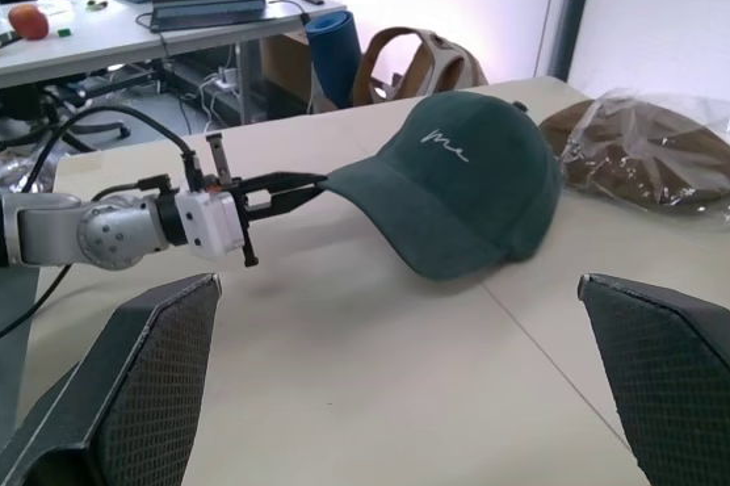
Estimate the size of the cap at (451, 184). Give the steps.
True size ~ 17.1 cm
Endpoints: (403, 125), (512, 259)
Apparent size = sqrt((512 - 403)**2 + (259 - 125)**2) = 173 px
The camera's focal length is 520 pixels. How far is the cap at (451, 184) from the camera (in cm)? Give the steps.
Depth = focal length * true size / apparent size = 520 * 17.1 / 173 = 51.4 cm
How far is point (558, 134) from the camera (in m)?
0.61
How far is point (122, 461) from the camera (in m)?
0.06
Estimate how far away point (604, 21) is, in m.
0.95
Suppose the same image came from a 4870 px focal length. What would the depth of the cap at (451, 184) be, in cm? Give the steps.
Depth = focal length * true size / apparent size = 4870 * 17.1 / 173 = 481.4 cm
